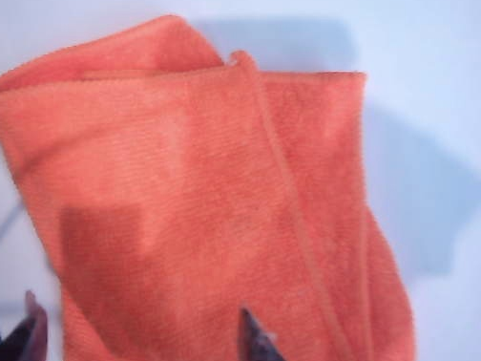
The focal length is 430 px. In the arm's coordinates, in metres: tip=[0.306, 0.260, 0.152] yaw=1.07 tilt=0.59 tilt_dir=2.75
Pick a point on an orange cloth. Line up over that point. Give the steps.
Orange cloth: pixel (184, 202)
Where the gripper would land: (175, 247)
Offset right in the image ≈ 0.003 m
Offset up in the image ≈ 0.016 m
Image right, in the arm's axes = (cos(yaw), sin(yaw)) = (cos(1.07), sin(1.07)) = (0.480, 0.877)
Image up, in the arm's axes = (-sin(yaw), cos(yaw)) = (-0.877, 0.480)
Move = offset right × image right + offset up × image up = 0.003 × (0.480, 0.877) + 0.016 × (-0.877, 0.480) = (-0.013, 0.010) m
Goal = tip + move = (0.306, 0.260) + (-0.013, 0.010) = (0.293, 0.270) m
Length of the move = √((-0.013)² + 0.010²) = 0.016 m
Lined up before moving (within 0.02 m)? 0.016 < 0.02, so yes
